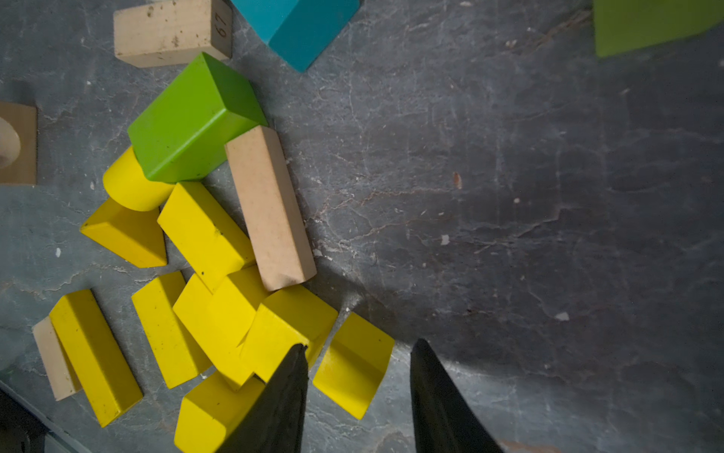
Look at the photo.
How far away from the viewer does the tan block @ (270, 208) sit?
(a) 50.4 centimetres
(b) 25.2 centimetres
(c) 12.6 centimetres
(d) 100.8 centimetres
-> c
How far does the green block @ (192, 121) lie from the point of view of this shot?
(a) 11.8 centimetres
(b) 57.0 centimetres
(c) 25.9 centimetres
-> a
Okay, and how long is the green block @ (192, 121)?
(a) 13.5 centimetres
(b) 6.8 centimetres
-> b
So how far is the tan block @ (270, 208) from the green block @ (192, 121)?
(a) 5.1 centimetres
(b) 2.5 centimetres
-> a
